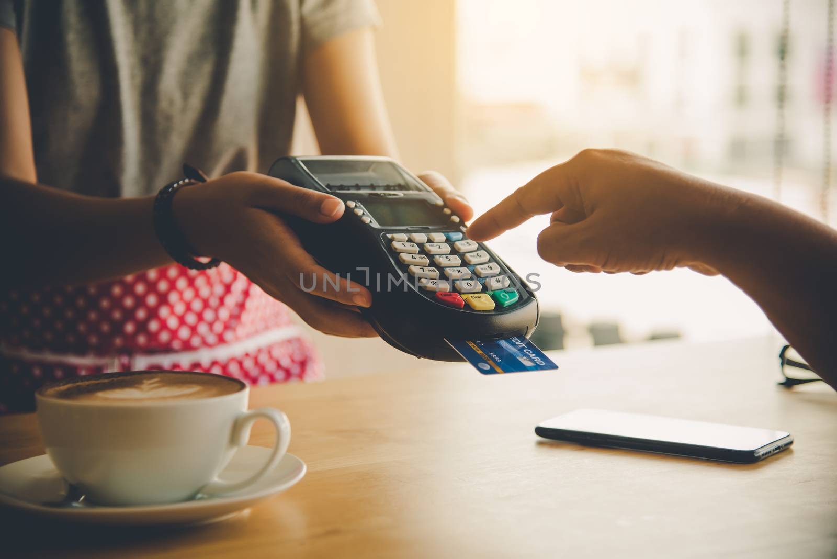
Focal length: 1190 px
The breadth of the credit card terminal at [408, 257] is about 8 centimeters.
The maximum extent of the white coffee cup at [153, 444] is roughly 11 centimeters.
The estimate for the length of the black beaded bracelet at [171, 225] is 6 centimeters.
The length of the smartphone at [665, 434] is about 15 centimeters.
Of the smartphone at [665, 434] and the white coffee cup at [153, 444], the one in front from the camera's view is the white coffee cup.
